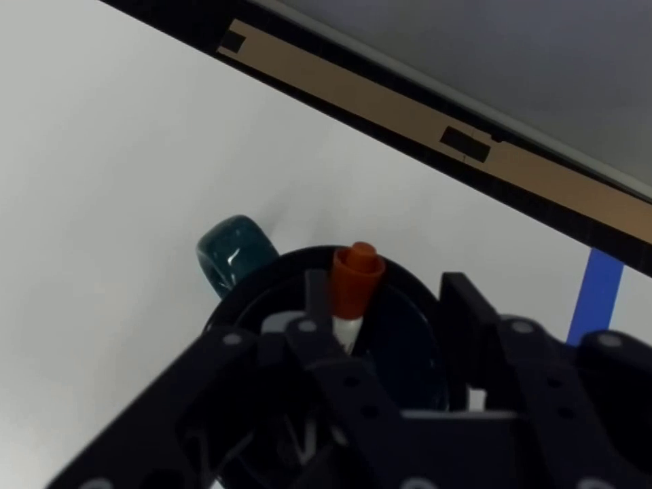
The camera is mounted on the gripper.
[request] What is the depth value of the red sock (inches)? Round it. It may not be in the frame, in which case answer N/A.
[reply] N/A
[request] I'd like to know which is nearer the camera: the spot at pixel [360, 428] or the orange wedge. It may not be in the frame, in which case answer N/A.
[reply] N/A
